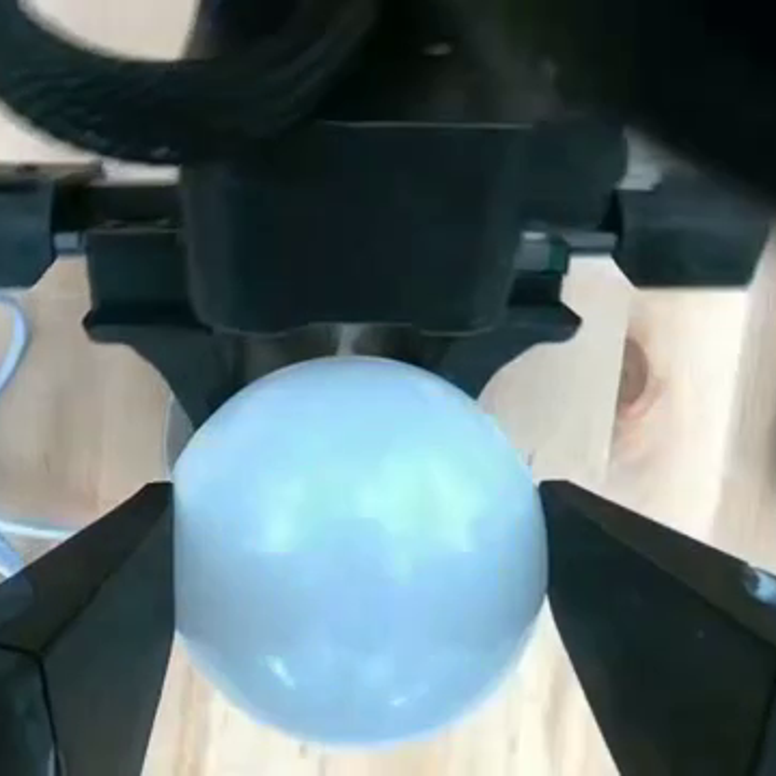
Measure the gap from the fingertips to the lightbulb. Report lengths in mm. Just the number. 16
